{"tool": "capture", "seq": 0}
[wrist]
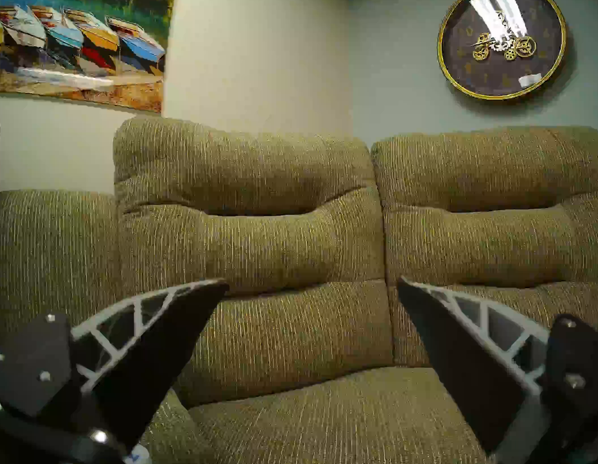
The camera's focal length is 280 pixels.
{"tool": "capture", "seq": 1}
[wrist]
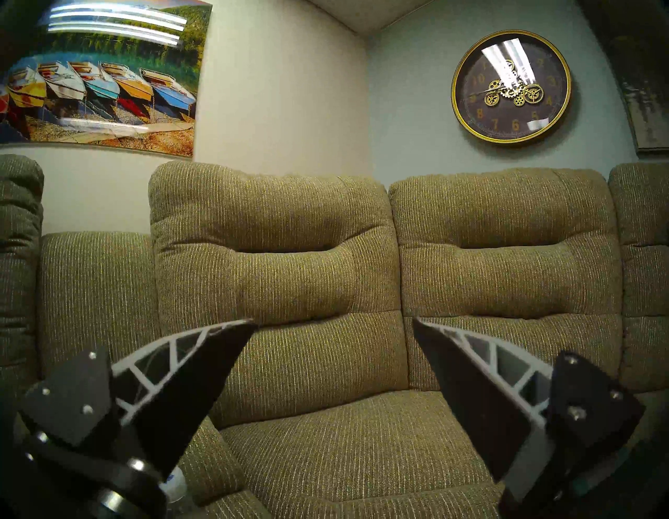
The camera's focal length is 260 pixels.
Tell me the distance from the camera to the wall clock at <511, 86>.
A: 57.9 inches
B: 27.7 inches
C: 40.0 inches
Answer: C
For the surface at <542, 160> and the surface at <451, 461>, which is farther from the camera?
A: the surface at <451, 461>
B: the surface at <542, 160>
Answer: B
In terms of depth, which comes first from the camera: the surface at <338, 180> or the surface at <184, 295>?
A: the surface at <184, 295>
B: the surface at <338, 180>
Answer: A
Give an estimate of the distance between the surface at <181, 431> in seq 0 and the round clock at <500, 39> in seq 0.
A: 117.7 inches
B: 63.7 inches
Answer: B
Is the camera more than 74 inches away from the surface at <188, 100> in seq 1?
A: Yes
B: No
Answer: B
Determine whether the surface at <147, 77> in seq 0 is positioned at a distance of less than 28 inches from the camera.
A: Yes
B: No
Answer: B
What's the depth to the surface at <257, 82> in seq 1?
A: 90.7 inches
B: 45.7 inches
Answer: B
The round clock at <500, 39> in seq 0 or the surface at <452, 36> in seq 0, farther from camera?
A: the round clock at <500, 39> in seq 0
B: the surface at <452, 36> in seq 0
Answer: B
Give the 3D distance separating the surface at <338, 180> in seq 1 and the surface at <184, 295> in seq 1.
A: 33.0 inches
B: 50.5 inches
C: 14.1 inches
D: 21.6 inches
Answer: D
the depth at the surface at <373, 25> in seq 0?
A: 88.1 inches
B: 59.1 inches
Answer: B
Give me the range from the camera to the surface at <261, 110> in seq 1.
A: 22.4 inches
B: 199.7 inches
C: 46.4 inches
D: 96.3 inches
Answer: C
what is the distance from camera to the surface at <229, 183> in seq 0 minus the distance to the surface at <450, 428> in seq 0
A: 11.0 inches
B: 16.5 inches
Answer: A
